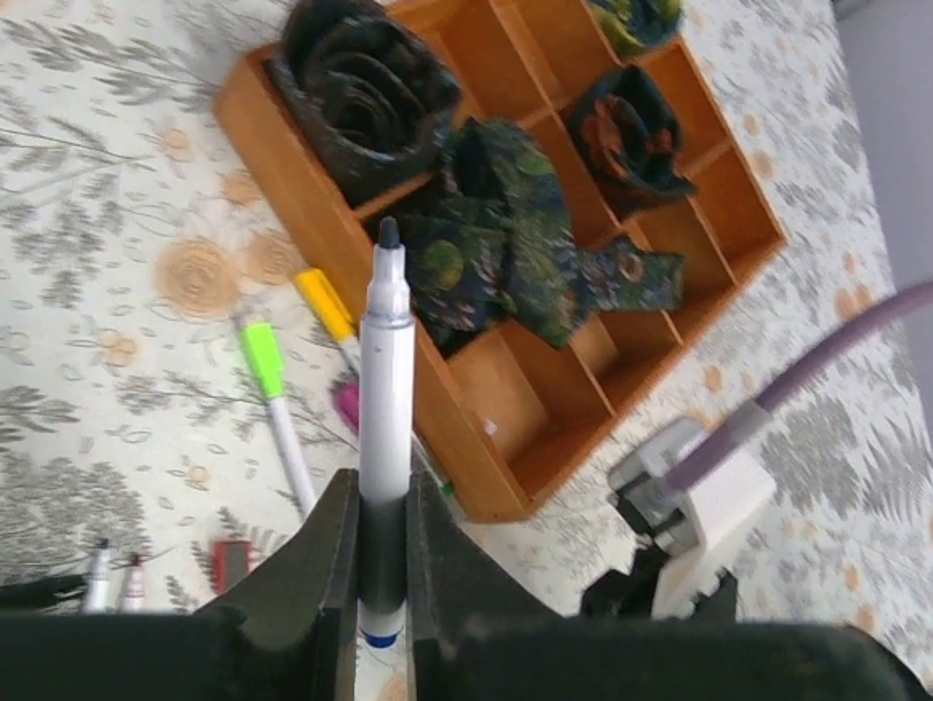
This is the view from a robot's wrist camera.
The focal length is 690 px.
At full length, the white pen located at x=385, y=328 measures close to 7.5 cm.
The distance from the camera to the orange wooden compartment tray is 41.6 cm.
